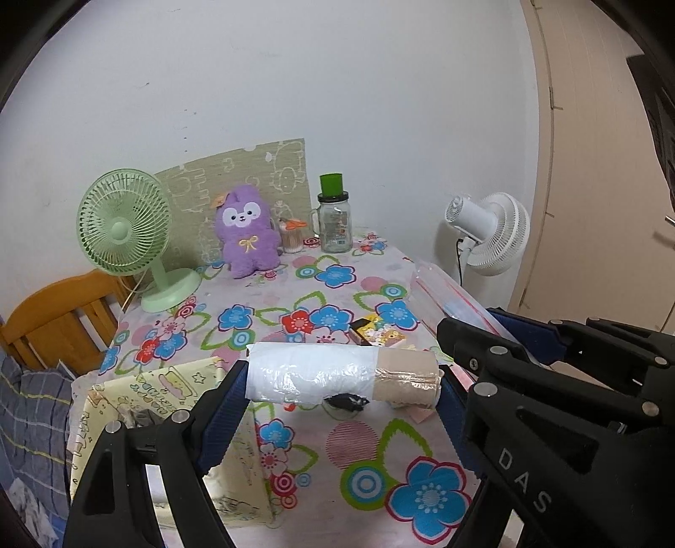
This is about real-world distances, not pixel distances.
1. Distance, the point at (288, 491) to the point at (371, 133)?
~786 mm
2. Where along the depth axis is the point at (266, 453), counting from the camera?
The point at (266, 453) sits about 239 mm away.
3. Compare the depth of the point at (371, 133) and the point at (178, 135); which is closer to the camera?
That would be the point at (178, 135).
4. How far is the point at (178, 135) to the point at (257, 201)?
About 283 mm, straight-line.
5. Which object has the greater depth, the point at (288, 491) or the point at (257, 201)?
Farther: the point at (257, 201)
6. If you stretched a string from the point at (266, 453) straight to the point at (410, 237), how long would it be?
roughly 784 mm
